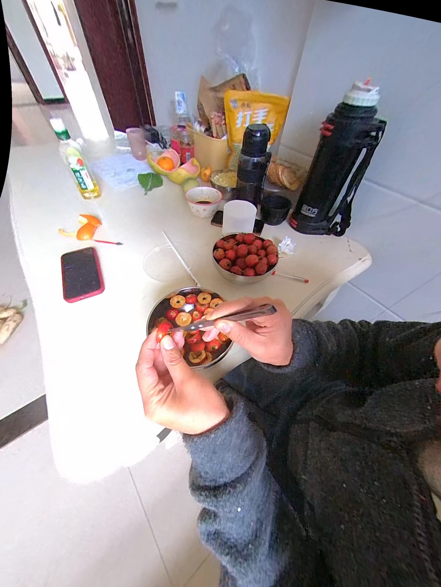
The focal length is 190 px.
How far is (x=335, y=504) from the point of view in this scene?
0.217m

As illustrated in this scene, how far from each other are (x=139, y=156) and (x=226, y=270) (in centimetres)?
78.5

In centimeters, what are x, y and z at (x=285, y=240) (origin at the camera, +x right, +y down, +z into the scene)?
(18.0, -14.7, 52.0)

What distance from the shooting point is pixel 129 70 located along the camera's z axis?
100.6 centimetres

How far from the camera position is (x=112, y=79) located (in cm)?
113.0

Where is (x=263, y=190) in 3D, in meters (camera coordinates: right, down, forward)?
(0.131, -0.314, 0.572)

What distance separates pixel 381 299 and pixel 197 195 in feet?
2.313

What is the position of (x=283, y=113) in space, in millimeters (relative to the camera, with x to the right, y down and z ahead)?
(195, -558, 585)

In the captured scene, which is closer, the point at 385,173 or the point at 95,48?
the point at 385,173

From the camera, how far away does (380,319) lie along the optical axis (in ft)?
2.118

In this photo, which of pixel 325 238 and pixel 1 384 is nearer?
pixel 325 238

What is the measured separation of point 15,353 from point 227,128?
4.890ft

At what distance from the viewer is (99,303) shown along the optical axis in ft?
1.334

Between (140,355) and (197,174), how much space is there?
2.381 ft

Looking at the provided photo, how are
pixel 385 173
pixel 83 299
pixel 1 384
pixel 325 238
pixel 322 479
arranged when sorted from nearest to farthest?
pixel 322 479 < pixel 83 299 < pixel 385 173 < pixel 325 238 < pixel 1 384

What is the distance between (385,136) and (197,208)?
1.521ft

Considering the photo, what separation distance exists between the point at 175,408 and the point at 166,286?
299 millimetres

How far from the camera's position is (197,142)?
71.6 cm

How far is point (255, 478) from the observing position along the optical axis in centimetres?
18.4

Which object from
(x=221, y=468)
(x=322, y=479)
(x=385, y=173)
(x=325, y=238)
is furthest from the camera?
(x=325, y=238)

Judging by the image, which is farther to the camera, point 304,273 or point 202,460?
point 304,273

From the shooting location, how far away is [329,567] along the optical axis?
180 millimetres

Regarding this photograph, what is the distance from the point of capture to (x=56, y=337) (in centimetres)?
36.5
